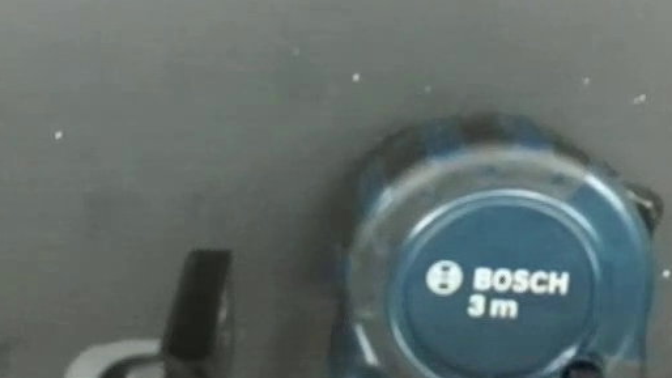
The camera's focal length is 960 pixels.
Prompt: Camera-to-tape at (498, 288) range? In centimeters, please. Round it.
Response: 18 centimetres

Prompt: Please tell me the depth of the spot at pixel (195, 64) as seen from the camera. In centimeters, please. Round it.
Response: 20 centimetres

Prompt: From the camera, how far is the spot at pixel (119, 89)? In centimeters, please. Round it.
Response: 21 centimetres

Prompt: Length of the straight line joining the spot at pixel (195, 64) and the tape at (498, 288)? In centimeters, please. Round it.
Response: 8 centimetres

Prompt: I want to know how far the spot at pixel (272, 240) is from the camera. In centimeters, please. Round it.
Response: 21 centimetres

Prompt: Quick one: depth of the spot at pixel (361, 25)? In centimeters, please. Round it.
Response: 20 centimetres

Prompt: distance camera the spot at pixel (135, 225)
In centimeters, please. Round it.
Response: 21 centimetres

